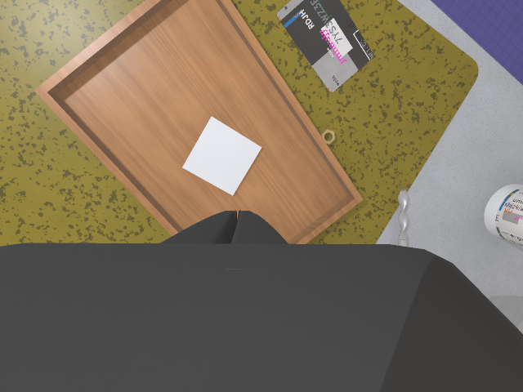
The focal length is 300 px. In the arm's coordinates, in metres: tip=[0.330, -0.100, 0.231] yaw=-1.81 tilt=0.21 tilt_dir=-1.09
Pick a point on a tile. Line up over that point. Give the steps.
Tile: pixel (221, 156)
Spot straight below the gripper: (224, 165)
Error right in the picture ≈ -0.001 m
Error up in the picture ≈ 0.009 m
Picture right, in the arm's axes = (cos(yaw), sin(yaw)) = (cos(-1.81), sin(-1.81)) = (-0.237, -0.972)
Picture up, in the arm's axes = (-sin(yaw), cos(yaw)) = (0.972, -0.237)
Move = error right × picture right + error up × picture up = -0.001 × (-0.237, -0.972) + 0.009 × (0.972, -0.237) = (0.009, -0.001) m
New position = tip + move = (0.330, -0.100) + (0.009, -0.001) = (0.339, -0.101) m
Length of the move = √(0.009² + (-0.001)²) = 0.009 m
Lined up before moving (within 0.02 m)? 0.009 < 0.02, so yes
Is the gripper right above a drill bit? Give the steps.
Drill bit: pixel (403, 218)
Spot straight below the gripper: (224, 165)
Error right in the picture ≈ 0.191 m
Error up in the picture ≈ -0.062 m
Picture right, in the arm's axes = (cos(yaw), sin(yaw)) = (cos(-1.81), sin(-1.81)) = (-0.237, -0.972)
Picture up, in the arm's axes = (-sin(yaw), cos(yaw)) = (0.972, -0.237)
Move = error right × picture right + error up × picture up = 0.191 × (-0.237, -0.972) + (-0.062) × (0.972, -0.237) = (-0.106, -0.171) m
New position = tip + move = (0.330, -0.100) + (-0.106, -0.171) = (0.224, -0.271) m
Length of the move = √((-0.106)² + (-0.171)²) = 0.201 m
Lined up (within 0.02 m)? 0.201 ≥ 0.02, so no
